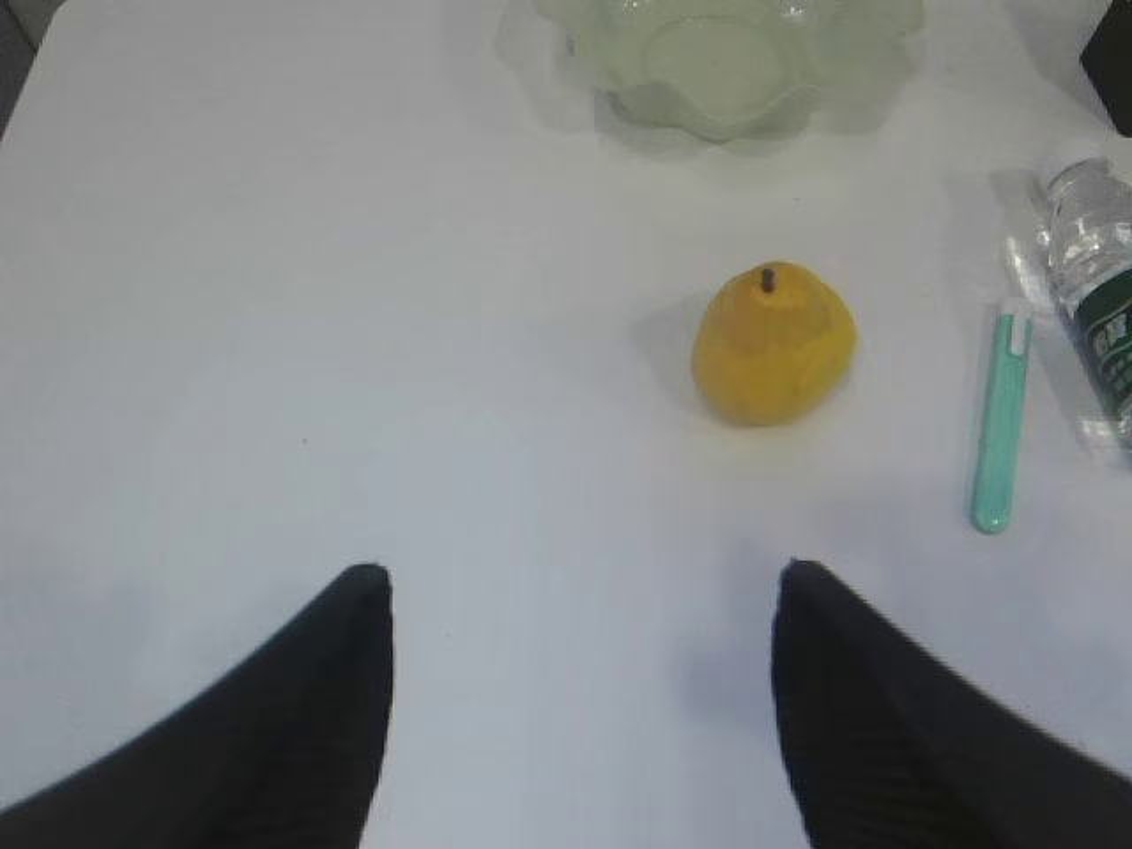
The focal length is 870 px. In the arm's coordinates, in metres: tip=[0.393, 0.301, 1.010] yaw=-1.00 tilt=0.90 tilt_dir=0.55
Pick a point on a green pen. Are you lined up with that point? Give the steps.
Green pen: at (993, 508)
Spot straight below the gripper: (552, 817)
Offset right in the image ≈ 0.193 m
Offset up in the image ≈ 0.126 m
Image right, in the arm's axes = (cos(yaw), sin(yaw)) = (cos(-1.00), sin(-1.00)) = (0.540, -0.841)
Image up, in the arm's axes = (-sin(yaw), cos(yaw)) = (0.841, 0.540)
Move = offset right * image right + offset up * image up = 0.193 * (0.540, -0.841) + 0.126 * (0.841, 0.540) = (0.210, -0.094) m
Goal = tip + move = (0.393, 0.301) + (0.210, -0.094) = (0.603, 0.207) m
Length of the move = sqrt(0.210^2 + (-0.094)^2) = 0.230 m
Lined up (within 0.02 m)? 0.230 >= 0.02, so no
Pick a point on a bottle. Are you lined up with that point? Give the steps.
Bottle: at (1090, 202)
Spot straight below the gripper: (552, 817)
Offset right in the image ≈ 0.266 m
Offset up in the image ≈ 0.283 m
Image right, in the arm's axes = (cos(yaw), sin(yaw)) = (cos(-1.00), sin(-1.00)) = (0.540, -0.841)
Image up, in the arm's axes = (-sin(yaw), cos(yaw)) = (0.841, 0.540)
Move = offset right * image right + offset up * image up = 0.266 * (0.540, -0.841) + 0.283 * (0.841, 0.540) = (0.382, -0.071) m
Goal = tip + move = (0.393, 0.301) + (0.382, -0.071) = (0.775, 0.230) m
Length of the move = sqrt(0.382^2 + (-0.071)^2) = 0.389 m
Lined up (within 0.02 m)? 0.389 >= 0.02, so no
